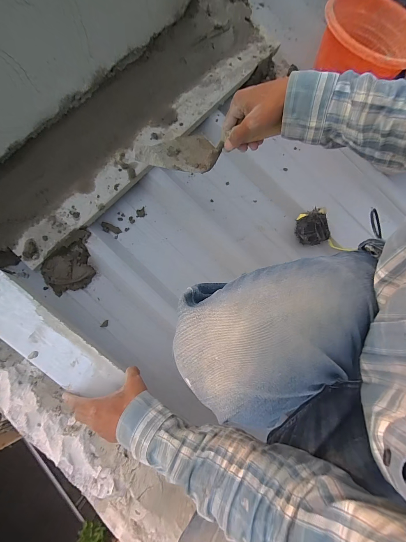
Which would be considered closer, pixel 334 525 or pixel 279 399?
pixel 279 399

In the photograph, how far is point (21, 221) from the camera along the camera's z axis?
493 millimetres

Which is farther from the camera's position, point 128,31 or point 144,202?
point 128,31

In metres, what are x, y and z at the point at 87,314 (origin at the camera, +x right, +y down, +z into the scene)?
(-0.260, 0.099, 0.540)

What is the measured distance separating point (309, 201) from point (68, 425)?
2.550ft

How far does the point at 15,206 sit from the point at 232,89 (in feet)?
1.845

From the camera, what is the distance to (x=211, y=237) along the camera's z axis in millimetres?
596

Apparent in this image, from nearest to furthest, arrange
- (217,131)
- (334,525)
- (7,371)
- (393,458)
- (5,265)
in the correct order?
1. (393,458)
2. (334,525)
3. (7,371)
4. (5,265)
5. (217,131)

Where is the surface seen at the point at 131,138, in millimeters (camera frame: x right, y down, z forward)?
(-164, -302, 545)

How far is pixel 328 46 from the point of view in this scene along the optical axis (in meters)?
0.538

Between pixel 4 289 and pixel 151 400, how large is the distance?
0.296 meters

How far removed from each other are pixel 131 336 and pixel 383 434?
47.3 centimetres

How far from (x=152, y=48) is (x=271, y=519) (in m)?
0.849

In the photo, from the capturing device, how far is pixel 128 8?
1.947ft

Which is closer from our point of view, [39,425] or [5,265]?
[39,425]

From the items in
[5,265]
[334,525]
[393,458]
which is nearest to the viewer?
[393,458]

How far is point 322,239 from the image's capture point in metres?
0.592

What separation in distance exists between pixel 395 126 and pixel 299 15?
27.46 inches

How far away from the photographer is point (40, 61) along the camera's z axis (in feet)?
1.360

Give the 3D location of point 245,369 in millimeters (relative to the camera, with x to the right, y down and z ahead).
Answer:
(30, 71, 173)

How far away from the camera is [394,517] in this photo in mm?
191

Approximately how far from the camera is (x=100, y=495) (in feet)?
1.486

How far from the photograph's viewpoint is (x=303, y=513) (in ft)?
0.727
